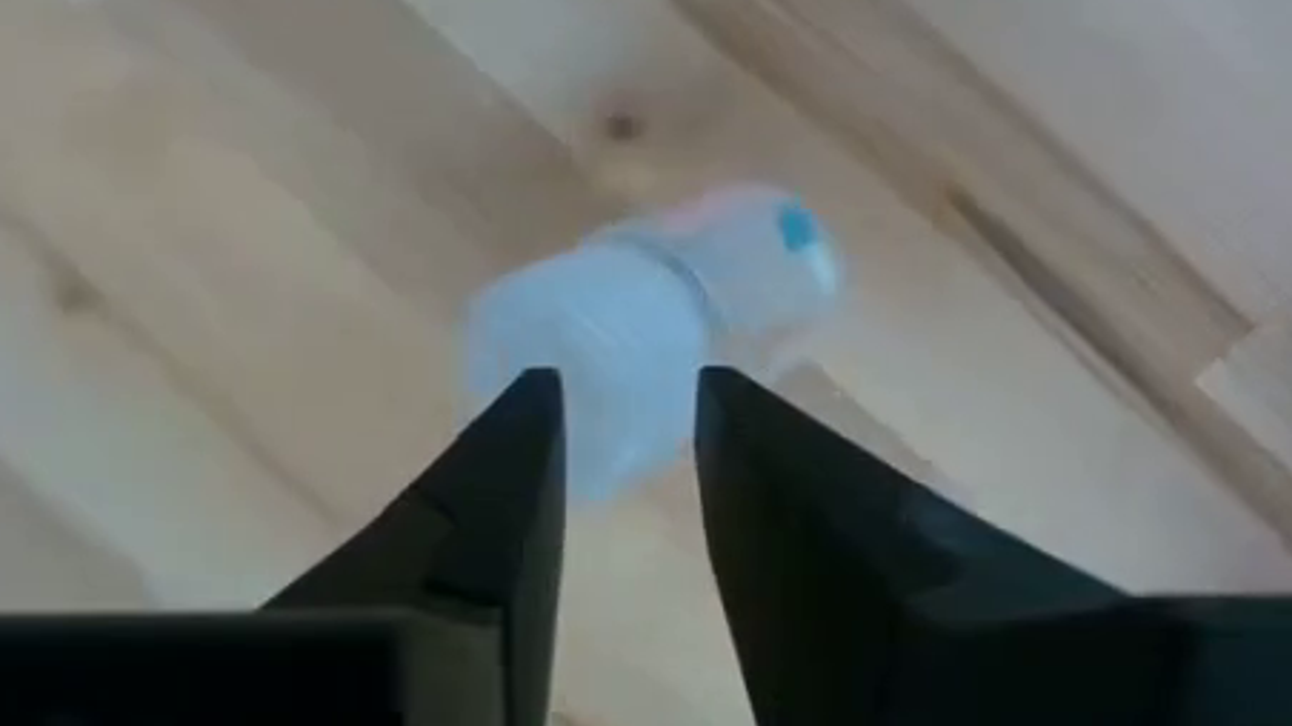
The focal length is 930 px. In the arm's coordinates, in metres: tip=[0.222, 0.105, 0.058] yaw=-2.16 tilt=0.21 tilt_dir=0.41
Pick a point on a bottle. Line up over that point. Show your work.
Bottle: pixel (696, 284)
Where the gripper would land: (673, 305)
Offset right in the picture ≈ 0.004 m
Offset up in the picture ≈ 0.001 m
Picture right, in the arm's axes = (cos(yaw), sin(yaw)) = (cos(-2.16), sin(-2.16)) = (-0.556, -0.831)
Picture up, in the arm's axes = (-sin(yaw), cos(yaw)) = (0.831, -0.556)
Move = offset right · picture right + offset up · picture up = 0.004 · (-0.556, -0.831) + 0.001 · (0.831, -0.556) = (-0.001, -0.004) m
New position = tip + move = (0.222, 0.105) + (-0.001, -0.004) = (0.221, 0.101) m
Length of the move = √((-0.001)² + (-0.004)²) = 0.004 m
Lined up to begin with (within 0.02 m)? 0.004 < 0.02, so yes
